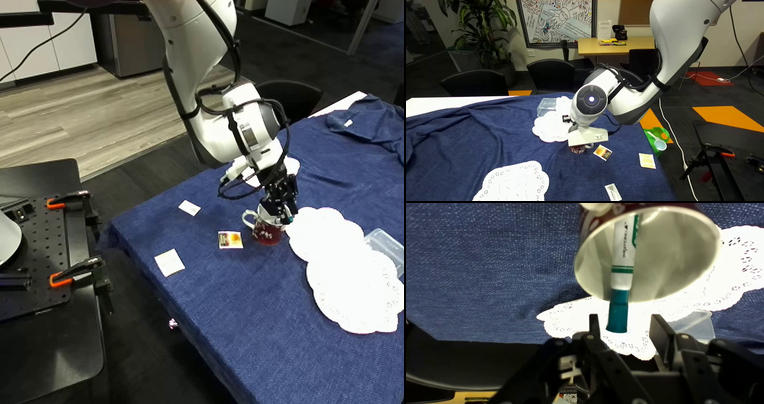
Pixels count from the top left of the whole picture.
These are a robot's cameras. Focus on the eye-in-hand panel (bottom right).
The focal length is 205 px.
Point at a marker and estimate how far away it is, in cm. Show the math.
Position in the image: (622, 277)
Edges: (611, 272), (633, 274)
Size in pixels = √((633 − 611)² + (274 − 272)²) = 22 px
True size ≈ 1.6 cm
Distance from the camera = focal length × true size ÷ size in pixels = 205 × 1.6 ÷ 22 = 14.9 cm
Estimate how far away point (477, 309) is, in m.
0.37
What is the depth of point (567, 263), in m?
0.26
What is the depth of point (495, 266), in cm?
26.8
